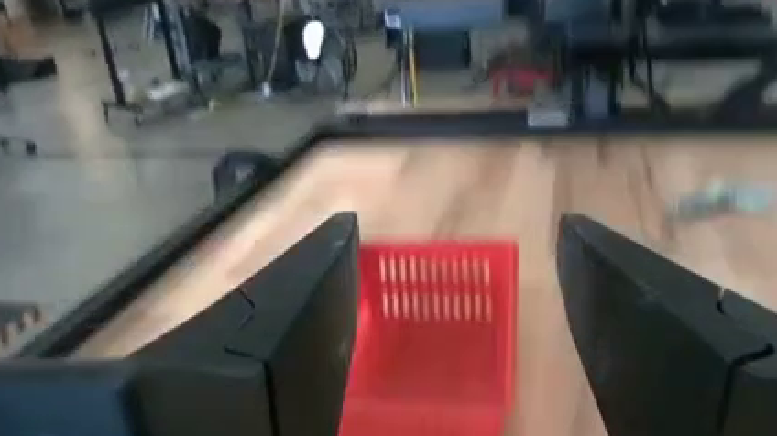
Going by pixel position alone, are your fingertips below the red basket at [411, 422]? No.
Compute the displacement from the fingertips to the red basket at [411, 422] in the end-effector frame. Shift 1 centimeter to the left, 16 centimeters down and 11 centimeters forward.
